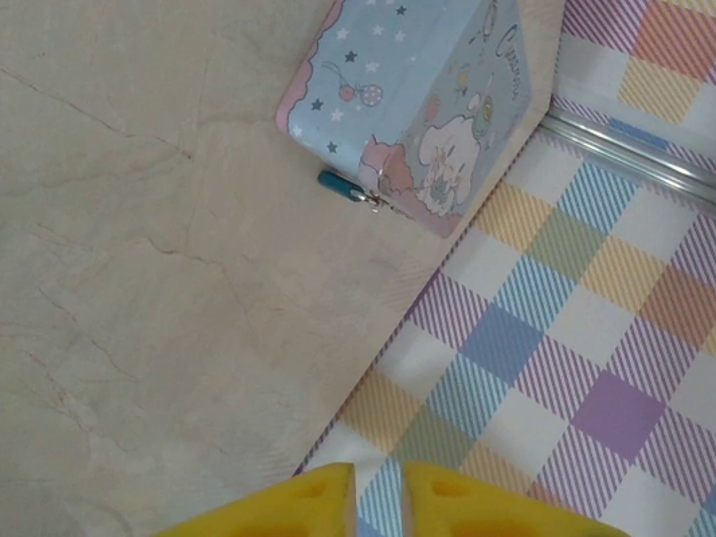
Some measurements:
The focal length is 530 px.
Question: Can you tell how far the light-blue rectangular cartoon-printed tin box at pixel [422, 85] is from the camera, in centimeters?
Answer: About 26.2 cm.

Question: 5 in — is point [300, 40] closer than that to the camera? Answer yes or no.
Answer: No.

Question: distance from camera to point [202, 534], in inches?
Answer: The depth is 2.6 in.

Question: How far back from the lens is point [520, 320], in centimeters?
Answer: About 74.4 cm.

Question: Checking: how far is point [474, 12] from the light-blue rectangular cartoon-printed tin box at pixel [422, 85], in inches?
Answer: ~1.7 in

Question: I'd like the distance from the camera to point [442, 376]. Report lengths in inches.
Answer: Estimated at 29.2 in.

